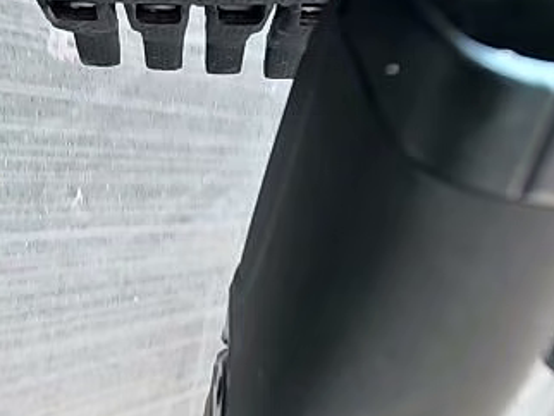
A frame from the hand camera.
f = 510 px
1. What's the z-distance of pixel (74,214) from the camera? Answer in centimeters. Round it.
72
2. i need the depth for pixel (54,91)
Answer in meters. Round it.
0.65
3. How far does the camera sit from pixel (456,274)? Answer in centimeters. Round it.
5
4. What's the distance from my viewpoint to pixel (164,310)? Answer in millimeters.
889
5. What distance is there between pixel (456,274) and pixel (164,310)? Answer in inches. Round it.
35
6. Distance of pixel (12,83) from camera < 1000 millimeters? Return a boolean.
true
